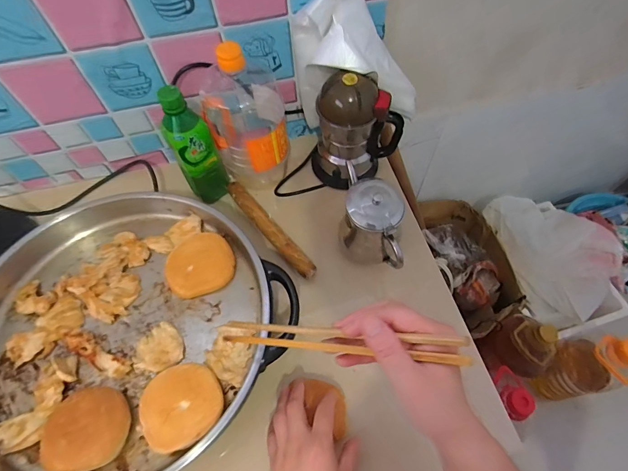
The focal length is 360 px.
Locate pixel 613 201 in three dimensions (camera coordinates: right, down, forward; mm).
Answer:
(1226, -140, 1413)

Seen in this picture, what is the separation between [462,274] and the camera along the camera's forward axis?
3.467 feet

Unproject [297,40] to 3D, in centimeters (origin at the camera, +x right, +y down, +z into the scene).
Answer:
(-2.3, -29.8, 55.3)

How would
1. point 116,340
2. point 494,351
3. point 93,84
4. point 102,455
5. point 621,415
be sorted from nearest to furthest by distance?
1. point 102,455
2. point 116,340
3. point 93,84
4. point 494,351
5. point 621,415

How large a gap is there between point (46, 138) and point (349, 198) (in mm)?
500

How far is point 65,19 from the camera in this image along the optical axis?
1.511 feet

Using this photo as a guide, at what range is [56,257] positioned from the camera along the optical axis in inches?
20.78

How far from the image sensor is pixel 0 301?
0.490 m

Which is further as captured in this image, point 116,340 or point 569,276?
point 569,276

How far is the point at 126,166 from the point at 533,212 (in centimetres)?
106.5

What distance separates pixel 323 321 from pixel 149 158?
452 mm

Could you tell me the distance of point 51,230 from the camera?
0.524 meters

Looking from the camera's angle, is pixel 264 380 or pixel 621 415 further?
pixel 621 415

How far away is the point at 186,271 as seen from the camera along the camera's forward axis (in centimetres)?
49.2

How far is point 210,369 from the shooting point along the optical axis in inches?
17.46

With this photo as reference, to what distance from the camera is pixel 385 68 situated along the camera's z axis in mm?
567

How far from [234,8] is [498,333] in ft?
3.097

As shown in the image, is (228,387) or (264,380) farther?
(264,380)

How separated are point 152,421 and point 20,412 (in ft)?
0.538

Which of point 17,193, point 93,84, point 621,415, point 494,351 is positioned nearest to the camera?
point 93,84

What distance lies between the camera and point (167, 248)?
1.724 ft

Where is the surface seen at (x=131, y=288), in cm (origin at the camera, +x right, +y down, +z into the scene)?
(-24.9, 7.3, 50.6)

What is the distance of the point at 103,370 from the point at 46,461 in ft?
0.323
